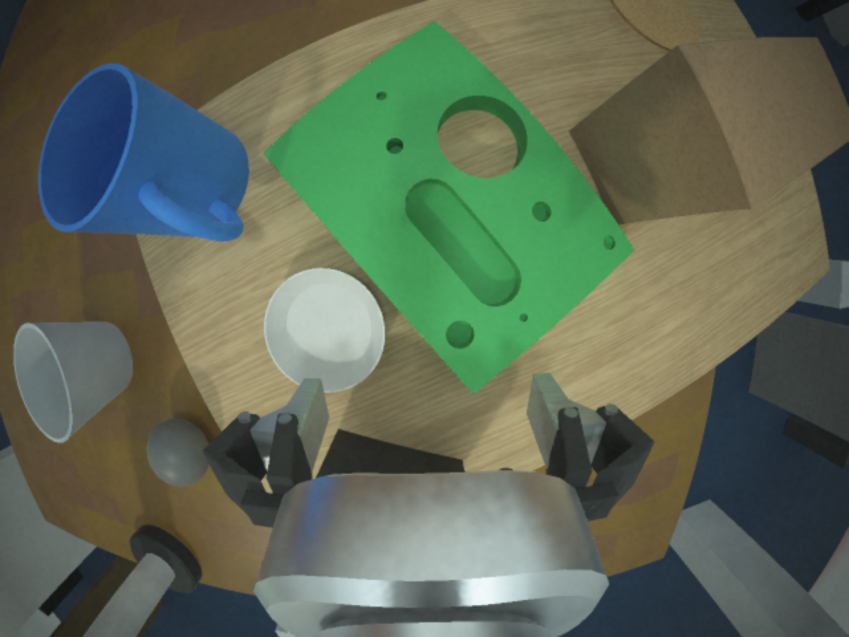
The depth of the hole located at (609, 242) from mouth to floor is 0.4 centimetres.
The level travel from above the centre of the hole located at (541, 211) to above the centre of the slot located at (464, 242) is 5.0 centimetres.
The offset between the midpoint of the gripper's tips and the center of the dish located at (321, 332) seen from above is 6.2 centimetres.
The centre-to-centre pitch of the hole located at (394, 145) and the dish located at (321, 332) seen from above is 11.7 centimetres.
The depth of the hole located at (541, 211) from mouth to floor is 0.9 centimetres.
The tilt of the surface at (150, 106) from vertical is 0 deg.
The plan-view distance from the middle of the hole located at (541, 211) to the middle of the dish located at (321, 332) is 14.8 centimetres.
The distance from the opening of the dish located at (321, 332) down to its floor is 1.4 centimetres.
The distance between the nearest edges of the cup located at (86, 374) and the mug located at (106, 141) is 9.2 centimetres.
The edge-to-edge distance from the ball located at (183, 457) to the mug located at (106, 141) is 13.3 centimetres.
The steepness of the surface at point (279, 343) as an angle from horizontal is 58 deg.
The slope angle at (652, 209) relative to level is 90 deg.
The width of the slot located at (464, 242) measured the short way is 3.0 centimetres.
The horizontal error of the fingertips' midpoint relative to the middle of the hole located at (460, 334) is 2.2 centimetres.
